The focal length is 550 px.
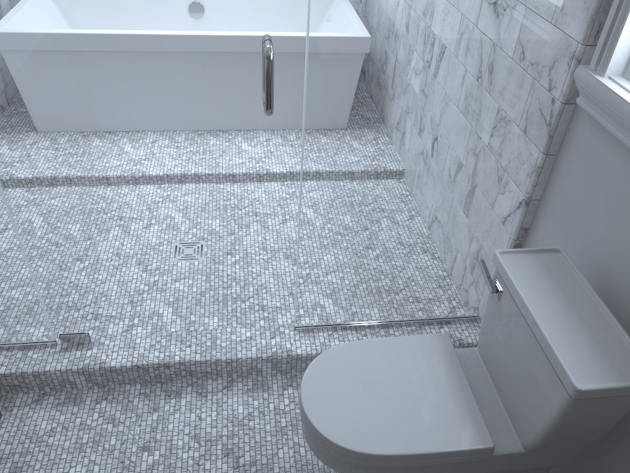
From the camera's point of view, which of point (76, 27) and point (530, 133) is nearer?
point (530, 133)

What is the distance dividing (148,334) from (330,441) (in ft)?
7.18

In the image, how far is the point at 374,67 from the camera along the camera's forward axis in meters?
5.03

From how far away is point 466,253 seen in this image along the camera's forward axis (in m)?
4.13

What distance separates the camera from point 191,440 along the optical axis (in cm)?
175

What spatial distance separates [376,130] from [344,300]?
1721mm

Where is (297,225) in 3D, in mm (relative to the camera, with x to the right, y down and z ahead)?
(-124, -76, 3845)

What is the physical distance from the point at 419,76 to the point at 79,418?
361 cm

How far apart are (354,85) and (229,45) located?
3.55ft

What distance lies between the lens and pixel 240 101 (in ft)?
14.1

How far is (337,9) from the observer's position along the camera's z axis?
496cm

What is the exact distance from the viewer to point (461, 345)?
6.57 ft

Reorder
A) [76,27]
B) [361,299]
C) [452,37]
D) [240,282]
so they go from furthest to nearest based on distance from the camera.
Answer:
[76,27] → [452,37] → [361,299] → [240,282]

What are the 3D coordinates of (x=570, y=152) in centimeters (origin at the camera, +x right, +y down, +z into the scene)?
(73, -24, 155)

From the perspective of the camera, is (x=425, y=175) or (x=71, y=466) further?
(x=425, y=175)

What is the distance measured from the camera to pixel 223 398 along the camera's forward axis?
1.88 m

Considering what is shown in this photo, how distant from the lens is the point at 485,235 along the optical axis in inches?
159

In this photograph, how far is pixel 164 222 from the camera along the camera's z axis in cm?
362

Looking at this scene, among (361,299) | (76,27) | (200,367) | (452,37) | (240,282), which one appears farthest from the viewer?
(76,27)

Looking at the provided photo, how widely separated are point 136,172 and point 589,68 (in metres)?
3.14

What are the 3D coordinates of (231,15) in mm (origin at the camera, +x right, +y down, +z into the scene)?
(-743, -1951, 4826)

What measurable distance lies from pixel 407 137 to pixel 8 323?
3.18 meters

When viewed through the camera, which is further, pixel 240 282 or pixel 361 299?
pixel 361 299
